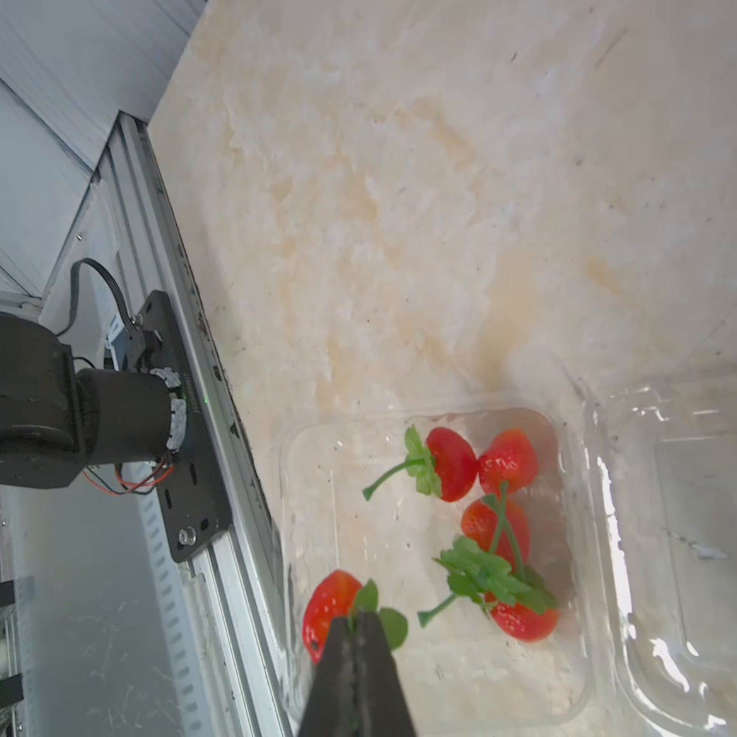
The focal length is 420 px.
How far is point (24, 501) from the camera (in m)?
0.551
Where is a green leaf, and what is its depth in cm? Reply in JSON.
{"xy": [367, 596], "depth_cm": 14.5}
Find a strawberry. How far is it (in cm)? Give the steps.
Position in the image: (506, 461)
Endpoints: (480, 479), (532, 447)
Apparent size = √((532 - 480)² + (479 - 447)²) = 61 px
Real size ≈ 2.2 cm
Distance from the camera = focal length · real size / apparent size = 420 · 2.2 / 61 = 15.1 cm
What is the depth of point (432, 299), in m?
0.200
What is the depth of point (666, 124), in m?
0.147
